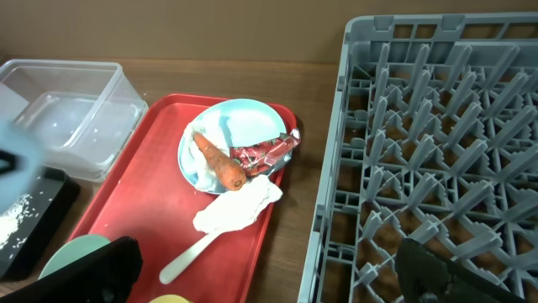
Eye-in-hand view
Which direction, left or right, aligns the end effector with the white napkin near (230,214)? Left
Left/right offset of the red wrapper with respect to the end effector? Left by 0.005 metres
How much more must the gripper move forward for its fingers to be level with the red wrapper? Approx. 0.286 metres
